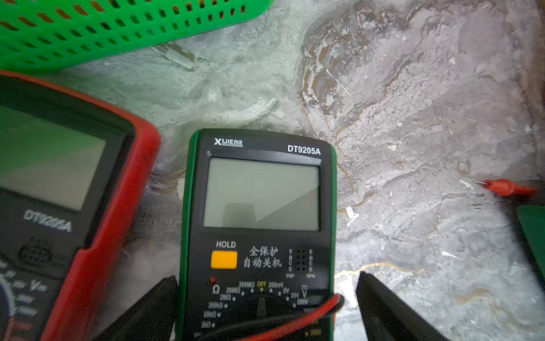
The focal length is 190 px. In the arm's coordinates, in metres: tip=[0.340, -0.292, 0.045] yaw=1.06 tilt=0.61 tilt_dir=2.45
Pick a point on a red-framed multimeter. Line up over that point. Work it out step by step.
Red-framed multimeter: at (78, 149)
Spot straight below the gripper: (268, 282)
Error right in the image ≈ -0.093 m
Error up in the image ≈ 0.061 m
Image right, in the arm's axes = (cos(yaw), sin(yaw)) = (cos(1.06), sin(1.06)) = (0.489, 0.872)
Image up, in the arm's axes = (-sin(yaw), cos(yaw)) = (-0.872, 0.489)
Move = error right × image right + error up × image up = -0.093 × (0.489, 0.872) + 0.061 × (-0.872, 0.489) = (-0.099, -0.051) m
New position = tip + move = (0.340, -0.292) + (-0.099, -0.051) = (0.241, -0.343) m
Length of the move = √((-0.099)² + (-0.051)²) = 0.111 m
Lined up to begin with (within 0.02 m)? 0.111 ≥ 0.02, so no
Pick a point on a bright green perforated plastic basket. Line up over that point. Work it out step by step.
Bright green perforated plastic basket: at (55, 34)
Spot straight below the gripper: (268, 282)
Error right in the image ≈ -0.106 m
Error up in the image ≈ 0.116 m
Image right, in the arm's axes = (cos(yaw), sin(yaw)) = (cos(1.06), sin(1.06)) = (0.489, 0.872)
Image up, in the arm's axes = (-sin(yaw), cos(yaw)) = (-0.872, 0.489)
Move = error right × image right + error up × image up = -0.106 × (0.489, 0.872) + 0.116 × (-0.872, 0.489) = (-0.153, -0.036) m
New position = tip + move = (0.340, -0.292) + (-0.153, -0.036) = (0.187, -0.328) m
Length of the move = √((-0.153)² + (-0.036)²) = 0.157 m
Lined up to begin with (within 0.02 m)? 0.157 ≥ 0.02, so no
